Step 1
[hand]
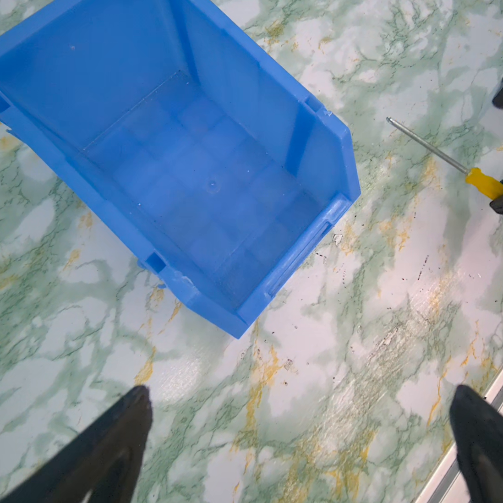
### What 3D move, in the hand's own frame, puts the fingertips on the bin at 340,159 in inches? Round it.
1 inch right, 1 inch up and 7 inches forward

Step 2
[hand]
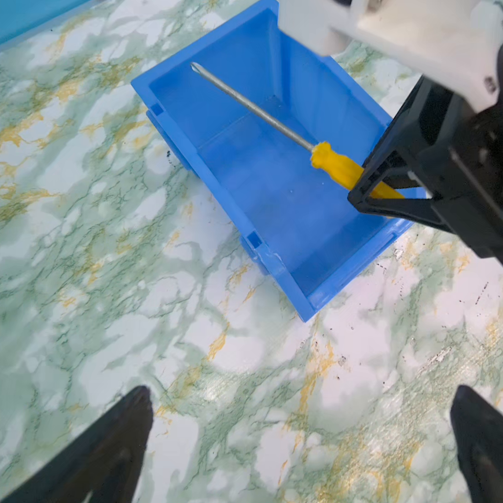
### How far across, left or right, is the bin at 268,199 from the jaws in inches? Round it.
1 inch left

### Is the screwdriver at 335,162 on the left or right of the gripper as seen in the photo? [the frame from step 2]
Right

